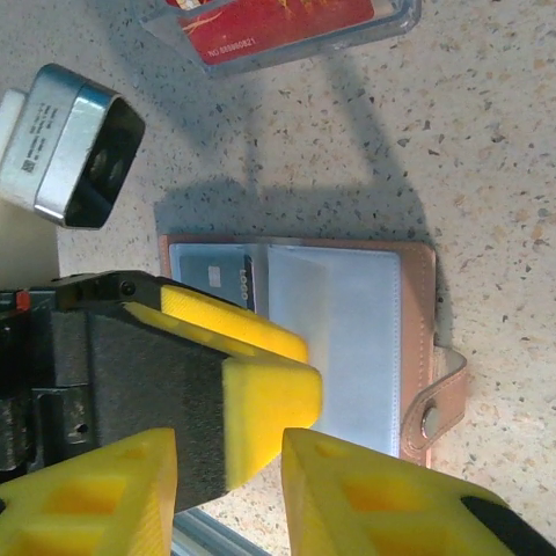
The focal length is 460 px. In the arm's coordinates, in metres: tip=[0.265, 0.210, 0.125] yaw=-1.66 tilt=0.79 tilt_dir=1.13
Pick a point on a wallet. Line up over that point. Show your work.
Wallet: at (357, 298)
Spot straight below the gripper: (427, 328)
Gap right in the image ≈ -0.028 m
Gap up in the image ≈ 0.008 m
Image right, in the arm's axes = (cos(yaw), sin(yaw)) = (cos(-1.66), sin(-1.66)) = (-0.089, -0.996)
Image up, in the arm's axes = (-sin(yaw), cos(yaw)) = (0.996, -0.089)
Move = gap right * image right + gap up * image up = -0.028 * (-0.089, -0.996) + 0.008 * (0.996, -0.089) = (0.010, 0.027) m
Target = tip + move = (0.265, 0.210) + (0.010, 0.027) = (0.275, 0.237) m
Distance to move = sqrt(0.010^2 + 0.027^2) = 0.029 m
Lined up before moving (within 0.02 m)? 0.029 >= 0.02, so no
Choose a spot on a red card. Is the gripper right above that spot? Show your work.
Red card: at (244, 28)
Spot straight below the gripper: (427, 328)
Gap right in the image ≈ -0.078 m
Gap up in the image ≈ 0.117 m
Image right, in the arm's axes = (cos(yaw), sin(yaw)) = (cos(-1.66), sin(-1.66)) = (-0.089, -0.996)
Image up, in the arm's axes = (-sin(yaw), cos(yaw)) = (0.996, -0.089)
Move = gap right * image right + gap up * image up = -0.078 * (-0.089, -0.996) + 0.117 * (0.996, -0.089) = (0.123, 0.067) m
Target = tip + move = (0.265, 0.210) + (0.123, 0.067) = (0.388, 0.277) m
Distance to move = sqrt(0.123^2 + 0.067^2) = 0.140 m
Lined up (within 0.02 m)? 0.140 >= 0.02, so no
